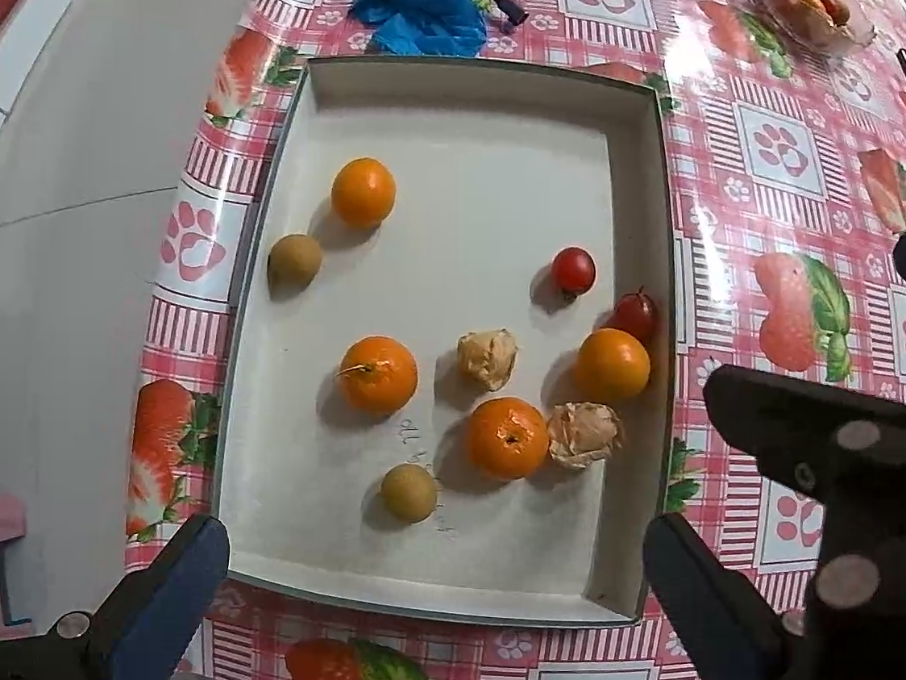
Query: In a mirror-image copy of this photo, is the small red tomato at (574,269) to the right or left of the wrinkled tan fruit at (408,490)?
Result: left
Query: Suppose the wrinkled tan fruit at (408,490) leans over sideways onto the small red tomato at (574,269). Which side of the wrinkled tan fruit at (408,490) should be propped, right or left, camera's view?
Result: right
